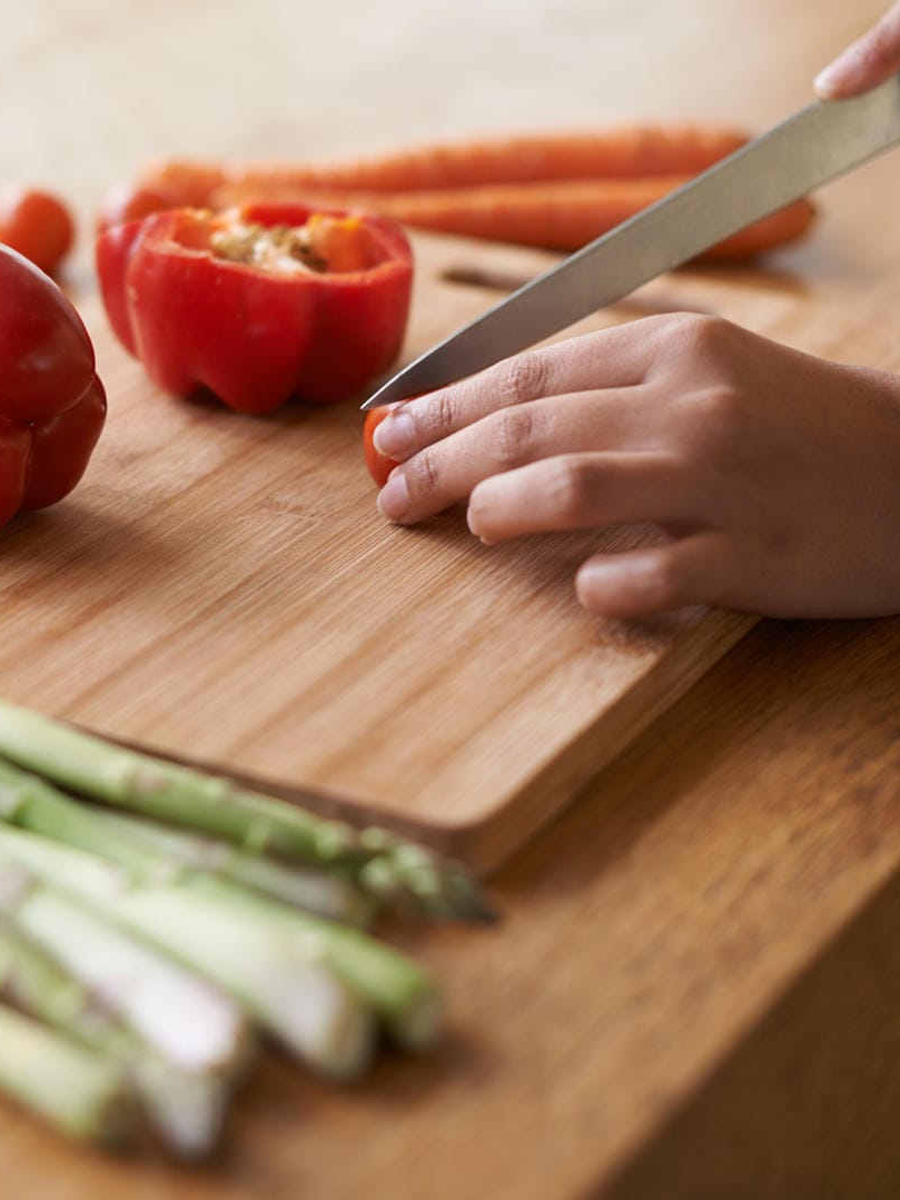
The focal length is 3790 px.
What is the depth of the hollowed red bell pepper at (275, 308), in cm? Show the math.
Opposite edges: (99, 288), (412, 288)
Actual span ~ 9.0 cm
Span in pixels = 412 - 99 = 313 px
Distance = focal length * actual span / span in pixels = 3790 * 9.0 / 313 = 109.0 cm
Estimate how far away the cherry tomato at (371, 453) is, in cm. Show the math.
Opposite edges: (374, 408), (383, 487)
Actual span ~ 2.2 cm
Span in pixels = sqrt((383 - 374)**2 + (487 - 408)**2) = 80 px
Distance = focal length * actual span / span in pixels = 3790 * 2.2 / 80 = 104.2 cm
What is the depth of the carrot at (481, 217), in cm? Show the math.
Opposite edges: (221, 190), (812, 228)
Actual span ~ 19.6 cm
Span in pixels = sqrt((812 - 221)**2 + (228 - 190)**2) = 592 px
Distance = focal length * actual span / span in pixels = 3790 * 19.6 / 592 = 125.5 cm
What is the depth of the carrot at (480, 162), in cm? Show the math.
Opposite edges: (138, 181), (739, 147)
Actual span ~ 20.3 cm
Span in pixels = sqrt((739 - 138)**2 + (181 - 147)**2) = 602 px
Distance = focal length * actual span / span in pixels = 3790 * 20.3 / 602 = 127.8 cm
